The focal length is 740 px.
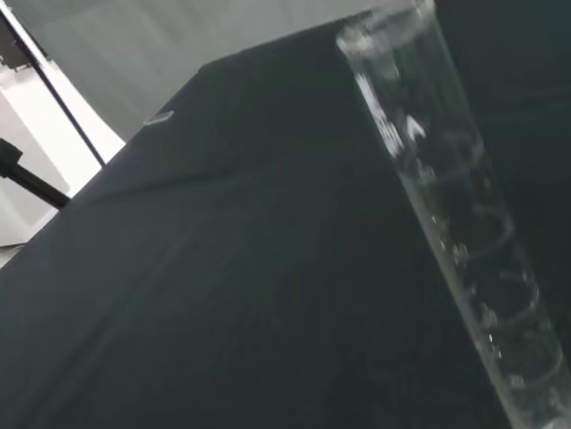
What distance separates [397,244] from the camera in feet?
1.59

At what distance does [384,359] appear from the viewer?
1.324 ft

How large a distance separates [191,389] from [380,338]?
0.12m

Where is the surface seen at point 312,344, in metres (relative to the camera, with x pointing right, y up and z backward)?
(0.016, -0.077, -0.440)

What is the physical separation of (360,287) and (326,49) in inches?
18.98

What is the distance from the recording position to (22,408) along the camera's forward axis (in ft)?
1.74

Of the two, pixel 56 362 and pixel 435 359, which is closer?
pixel 435 359

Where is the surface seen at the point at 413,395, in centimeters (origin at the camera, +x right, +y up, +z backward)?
(6.4, -9.1, -37.3)

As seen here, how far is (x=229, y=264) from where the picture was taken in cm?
56.4

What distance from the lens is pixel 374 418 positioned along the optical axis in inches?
14.66

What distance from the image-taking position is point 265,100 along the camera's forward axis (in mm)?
828

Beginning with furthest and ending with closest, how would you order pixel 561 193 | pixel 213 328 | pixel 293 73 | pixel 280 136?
1. pixel 293 73
2. pixel 280 136
3. pixel 213 328
4. pixel 561 193

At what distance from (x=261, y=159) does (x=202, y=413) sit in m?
0.31

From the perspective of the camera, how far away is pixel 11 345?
2.030ft

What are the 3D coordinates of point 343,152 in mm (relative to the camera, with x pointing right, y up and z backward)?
(49, 53, -631)

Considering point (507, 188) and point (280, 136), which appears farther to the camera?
point (280, 136)

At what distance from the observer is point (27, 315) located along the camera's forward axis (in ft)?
2.15

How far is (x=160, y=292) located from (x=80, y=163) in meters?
3.45

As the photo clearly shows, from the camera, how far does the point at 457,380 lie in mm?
367

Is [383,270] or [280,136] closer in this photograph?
[383,270]

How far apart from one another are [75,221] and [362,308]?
0.44 m

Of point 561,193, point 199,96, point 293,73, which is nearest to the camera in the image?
point 561,193

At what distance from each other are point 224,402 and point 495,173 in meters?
0.23
